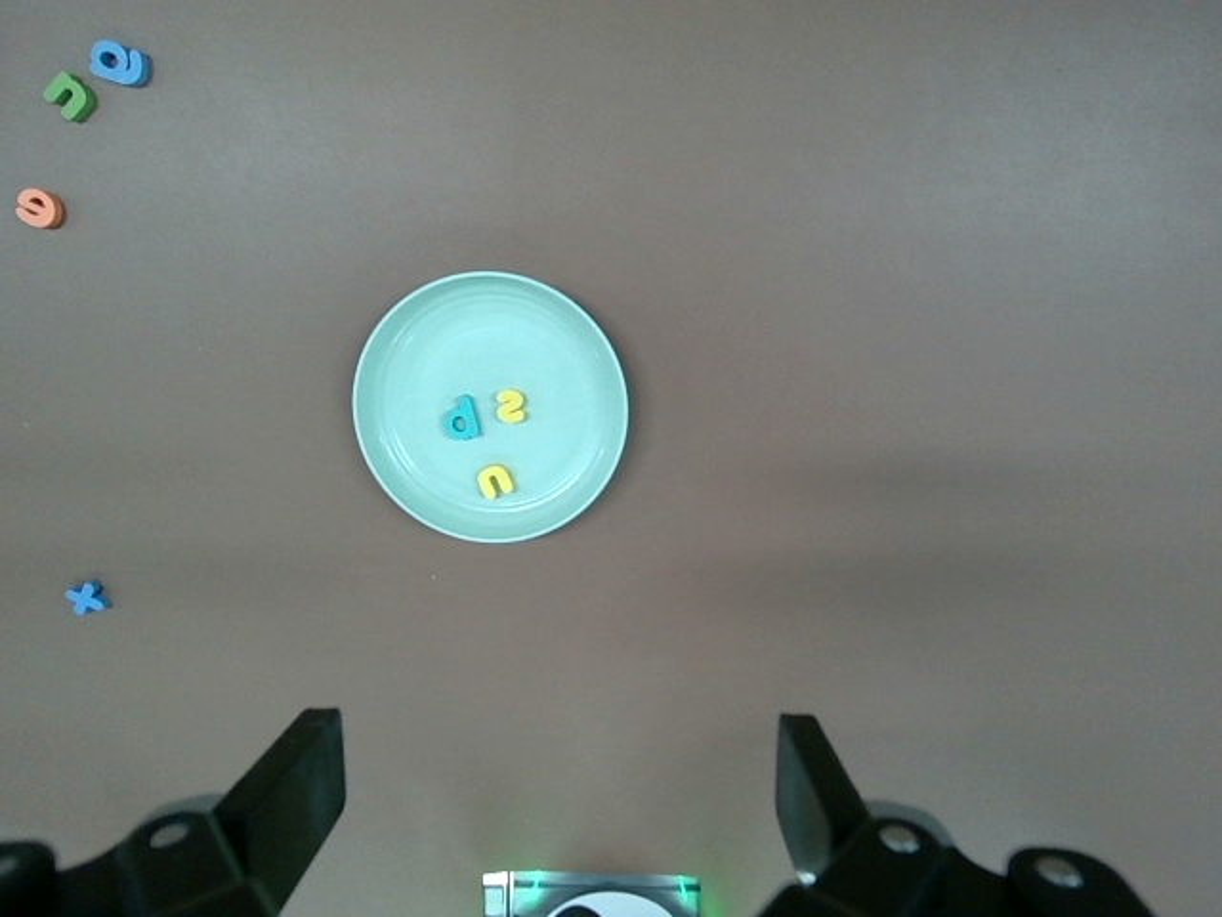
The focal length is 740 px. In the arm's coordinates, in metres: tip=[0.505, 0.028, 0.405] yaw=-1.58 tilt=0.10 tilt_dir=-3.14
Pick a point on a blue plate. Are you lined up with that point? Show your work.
Blue plate: pixel (472, 339)
Going straight down, the gripper lands at: (595, 426)
Offset right in the image ~ -0.089 m
Offset up in the image ~ 0.065 m
Image right, in the arm's axes = (cos(yaw), sin(yaw)) = (cos(-1.58), sin(-1.58)) = (-0.009, -1.000)
Image up, in the arm's axes = (-sin(yaw), cos(yaw)) = (1.000, -0.009)
Move = offset right * image right + offset up * image up = -0.089 * (-0.009, -1.000) + 0.065 * (1.000, -0.009) = (0.066, 0.088) m
Goal = tip + move = (0.505, 0.028) + (0.066, 0.088) = (0.571, 0.116) m
Distance to move = sqrt(0.066**2 + 0.088**2) = 0.110 m
Lined up (within 0.02 m)? 0.110 >= 0.02, so no
